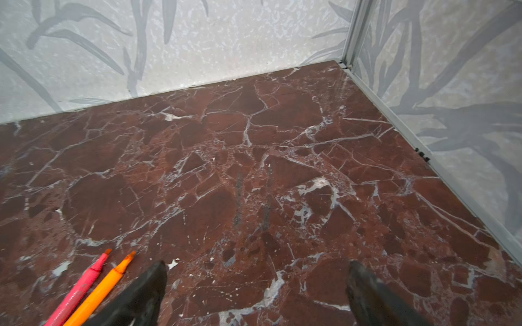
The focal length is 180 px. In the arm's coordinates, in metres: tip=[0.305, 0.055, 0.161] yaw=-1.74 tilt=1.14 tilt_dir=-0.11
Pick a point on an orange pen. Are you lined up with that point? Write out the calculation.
Orange pen: pixel (86, 309)
Where the gripper would land if lowered vertically: (268, 296)
Gap right in the image ≈ -0.214 m
Gap up in the image ≈ -0.009 m
Image right, in the arm's axes = (cos(yaw), sin(yaw)) = (cos(-1.74), sin(-1.74)) = (-0.168, -0.986)
Image up, in the arm's axes = (-sin(yaw), cos(yaw)) = (0.986, -0.168)
Move = gap right · image right + gap up · image up = -0.214 · (-0.168, -0.986) + (-0.009) · (0.986, -0.168) = (0.027, 0.213) m
Goal = tip + move = (0.305, 0.055) + (0.027, 0.213) = (0.332, 0.268) m
Length of the move = √(0.027² + 0.213²) = 0.215 m
Lined up (within 0.02 m)? 0.215 ≥ 0.02, so no
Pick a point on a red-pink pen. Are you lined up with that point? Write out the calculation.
Red-pink pen: pixel (62, 313)
Where the gripper would land if lowered vertically: (268, 296)
Gap right in the image ≈ -0.240 m
Gap up in the image ≈ -0.012 m
Image right, in the arm's axes = (cos(yaw), sin(yaw)) = (cos(-1.74), sin(-1.74)) = (-0.168, -0.986)
Image up, in the arm's axes = (-sin(yaw), cos(yaw)) = (0.986, -0.168)
Move = gap right · image right + gap up · image up = -0.240 · (-0.168, -0.986) + (-0.012) · (0.986, -0.168) = (0.028, 0.239) m
Goal = tip + move = (0.305, 0.055) + (0.028, 0.239) = (0.333, 0.294) m
Length of the move = √(0.028² + 0.239²) = 0.241 m
Lined up (within 0.02 m)? 0.241 ≥ 0.02, so no
